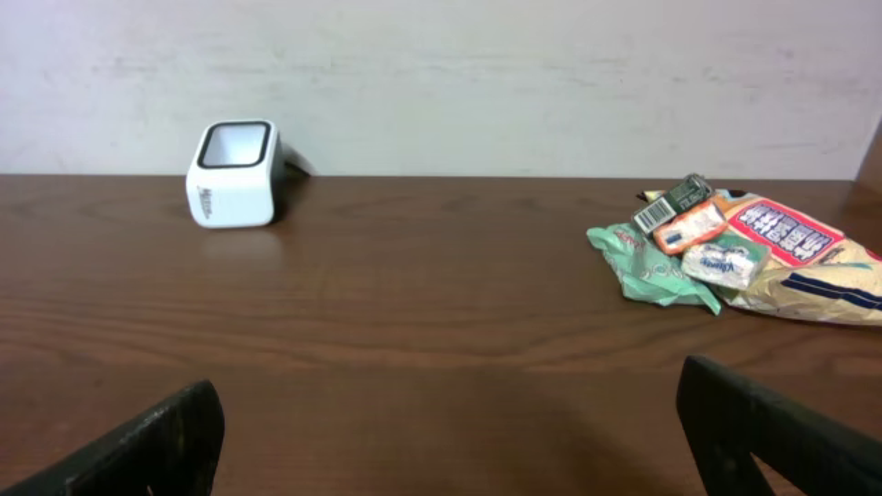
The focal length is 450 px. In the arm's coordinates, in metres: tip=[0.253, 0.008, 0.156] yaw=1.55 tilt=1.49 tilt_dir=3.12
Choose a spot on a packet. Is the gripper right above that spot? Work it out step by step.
Packet: pixel (653, 280)
Where the gripper would land: below the image
Error right in the image: about 0.178 m
Error up in the image: about 0.243 m
Image right, in the arm's axes = (cos(yaw), sin(yaw)) = (cos(1.55), sin(1.55)) = (0.021, 1.000)
Image up, in the arm's axes = (-sin(yaw), cos(yaw)) = (-1.000, 0.021)
Move = error right * image right + error up * image up = 0.178 * (0.021, 1.000) + 0.243 * (-1.000, 0.021) = (-0.239, 0.183) m
Target = tip + move = (0.253, 0.008) + (-0.239, 0.183) = (0.014, 0.191) m
Distance to move = sqrt((-0.239)^2 + 0.183^2) = 0.301 m
Lined up (within 0.02 m)? 0.301 >= 0.02, so no
